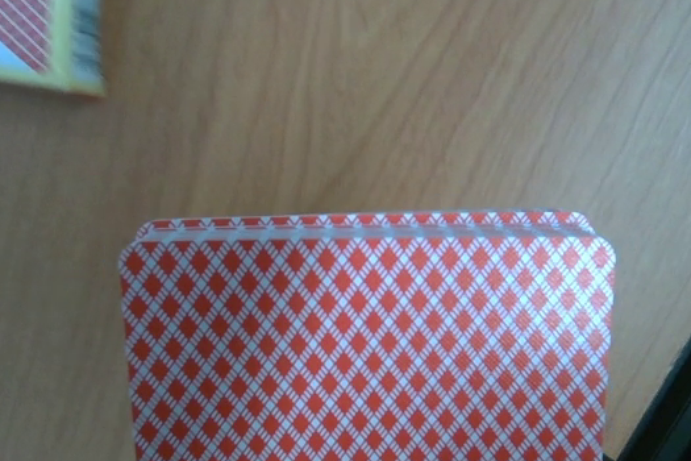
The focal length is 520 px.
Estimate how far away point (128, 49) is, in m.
0.149
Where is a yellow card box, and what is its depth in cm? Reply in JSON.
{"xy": [29, 20], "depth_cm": 12.9}
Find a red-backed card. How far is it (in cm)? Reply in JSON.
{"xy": [369, 391], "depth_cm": 6.5}
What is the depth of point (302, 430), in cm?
6.6
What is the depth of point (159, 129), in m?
0.153
